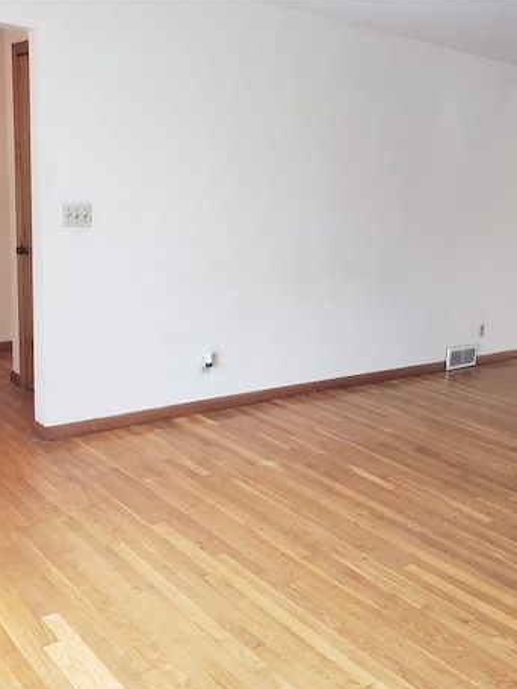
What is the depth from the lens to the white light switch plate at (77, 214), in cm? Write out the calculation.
Edge pixels: (61, 215), (92, 215)
Real size across the line of sight ≈ 15.8 cm
Apparent size = 92 - 61 = 31 px
Focal length ≈ 710 px
Depth = focal length × real size / apparent size = 710 × 15.8 / 31 = 361.9 cm
